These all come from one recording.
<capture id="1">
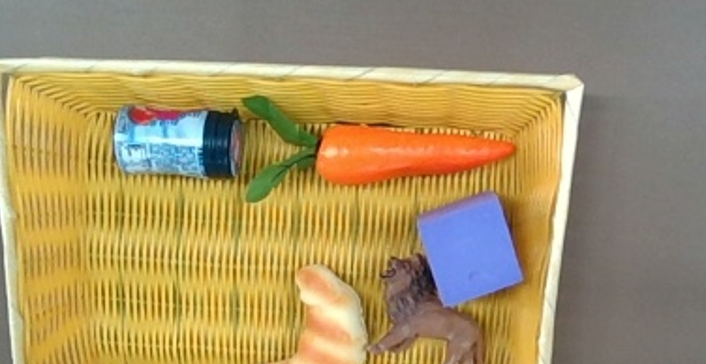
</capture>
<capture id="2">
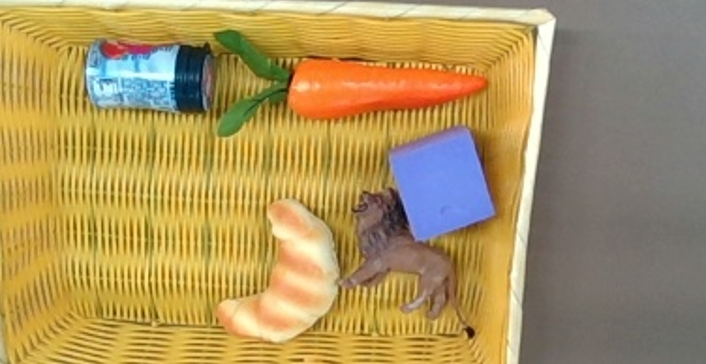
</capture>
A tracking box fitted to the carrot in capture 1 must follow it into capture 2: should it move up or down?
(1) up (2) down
1
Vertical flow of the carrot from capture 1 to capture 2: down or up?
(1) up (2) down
1
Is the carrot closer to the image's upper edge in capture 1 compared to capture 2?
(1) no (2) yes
1
